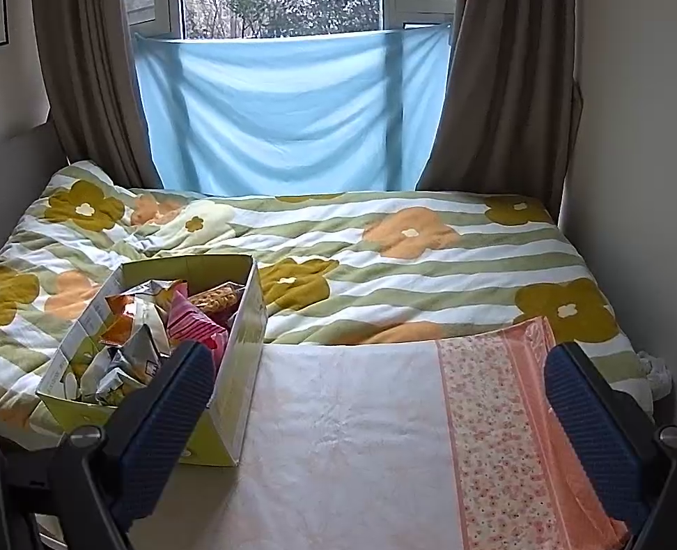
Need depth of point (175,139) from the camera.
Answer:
170.4cm
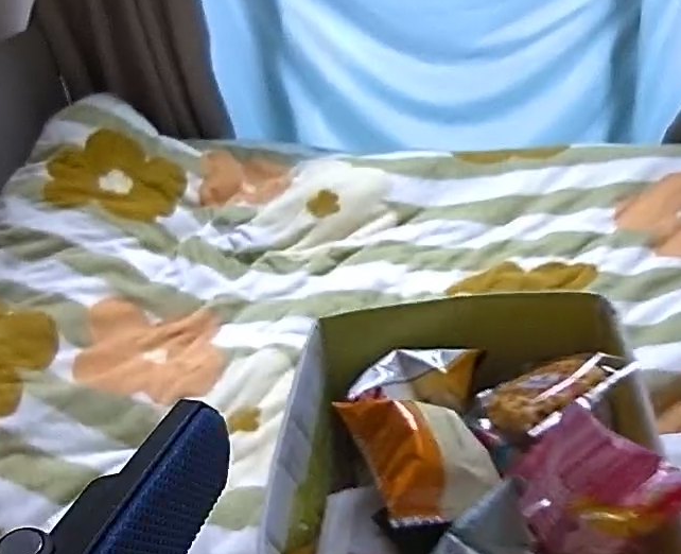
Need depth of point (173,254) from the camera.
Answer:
117.4cm
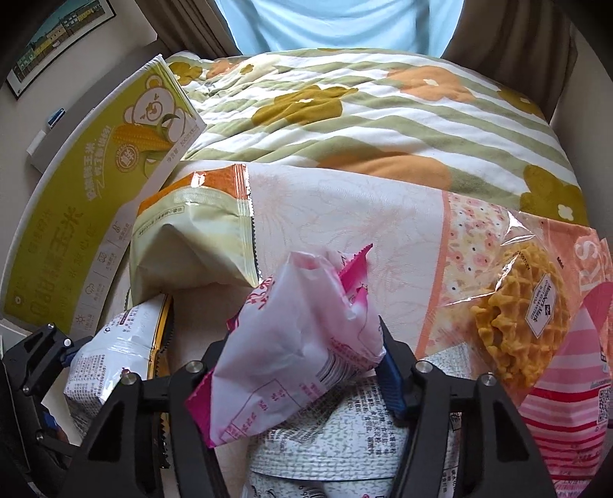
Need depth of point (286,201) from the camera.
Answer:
17.2cm
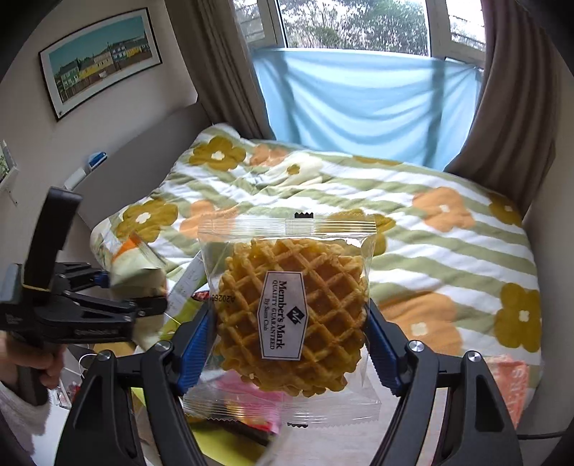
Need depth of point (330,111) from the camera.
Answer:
114.7cm
